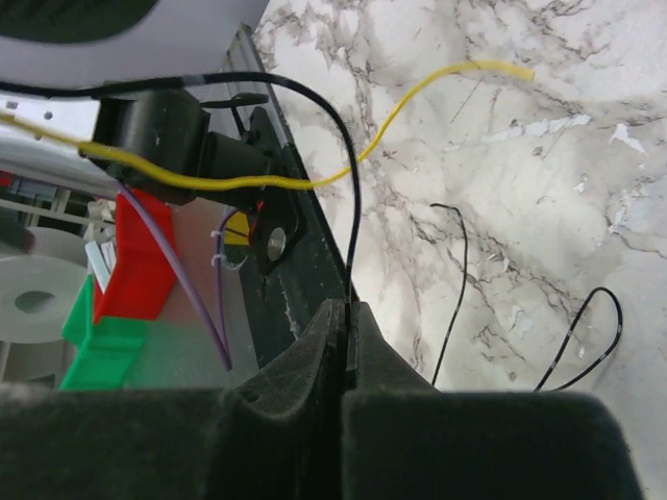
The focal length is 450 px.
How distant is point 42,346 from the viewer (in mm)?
2032

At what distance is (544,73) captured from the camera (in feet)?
0.73

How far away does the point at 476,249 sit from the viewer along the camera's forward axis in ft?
0.78

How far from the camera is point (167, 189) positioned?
383mm

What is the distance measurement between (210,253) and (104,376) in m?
0.32

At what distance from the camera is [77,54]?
1.976 feet

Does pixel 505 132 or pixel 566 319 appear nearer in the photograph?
pixel 566 319

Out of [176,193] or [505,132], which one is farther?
[176,193]

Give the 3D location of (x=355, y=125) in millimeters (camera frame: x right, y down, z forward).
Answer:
(18, -97, 354)

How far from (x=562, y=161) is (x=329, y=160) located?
0.20 metres

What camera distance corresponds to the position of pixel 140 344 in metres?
0.70

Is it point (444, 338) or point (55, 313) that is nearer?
point (444, 338)

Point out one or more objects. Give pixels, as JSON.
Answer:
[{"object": "thin black wire", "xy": [347, 139]}]

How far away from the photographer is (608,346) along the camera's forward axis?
6.84 inches

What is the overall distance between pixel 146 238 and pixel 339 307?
1.804 ft

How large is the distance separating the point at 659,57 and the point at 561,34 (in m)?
0.05

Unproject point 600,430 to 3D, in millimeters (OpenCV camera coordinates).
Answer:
(19, 13, 30)

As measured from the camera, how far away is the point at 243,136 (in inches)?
19.82
